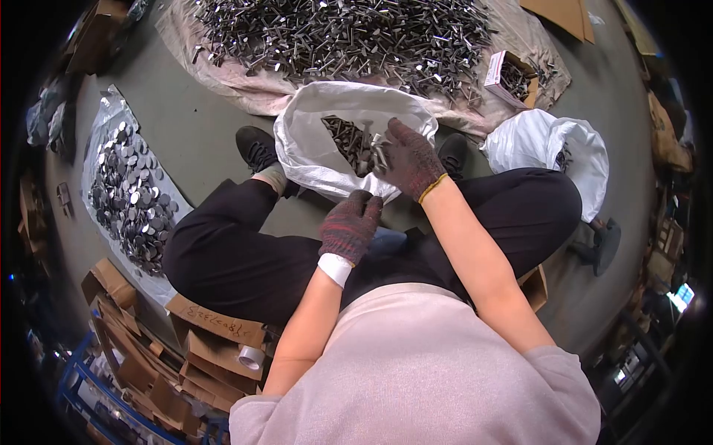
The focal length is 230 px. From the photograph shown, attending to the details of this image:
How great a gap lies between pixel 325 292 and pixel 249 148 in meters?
0.427

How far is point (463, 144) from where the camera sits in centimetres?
54.7

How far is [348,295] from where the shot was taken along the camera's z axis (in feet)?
1.159

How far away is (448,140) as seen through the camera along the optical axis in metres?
0.551

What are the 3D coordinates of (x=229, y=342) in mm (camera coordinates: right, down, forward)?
(-489, 439, 670)

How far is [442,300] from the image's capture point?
0.299 metres

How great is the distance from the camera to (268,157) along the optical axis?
0.497 meters

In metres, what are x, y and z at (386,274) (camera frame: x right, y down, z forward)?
(0.043, 0.079, 0.369)

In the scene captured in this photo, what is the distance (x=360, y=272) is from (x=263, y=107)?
18.95 inches

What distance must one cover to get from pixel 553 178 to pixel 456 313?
0.829ft

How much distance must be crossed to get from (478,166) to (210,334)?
110.1 centimetres

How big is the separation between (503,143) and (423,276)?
1.542 feet

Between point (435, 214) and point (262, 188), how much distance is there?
12.84 inches

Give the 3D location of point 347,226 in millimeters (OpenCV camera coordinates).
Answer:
(-18, 1, 328)

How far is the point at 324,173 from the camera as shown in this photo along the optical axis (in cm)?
38.2

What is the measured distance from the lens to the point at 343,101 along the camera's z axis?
1.129 ft

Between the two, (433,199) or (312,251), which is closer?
(433,199)

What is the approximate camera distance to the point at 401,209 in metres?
0.629

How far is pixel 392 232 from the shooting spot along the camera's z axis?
20.20 inches

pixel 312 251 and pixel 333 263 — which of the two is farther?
pixel 312 251
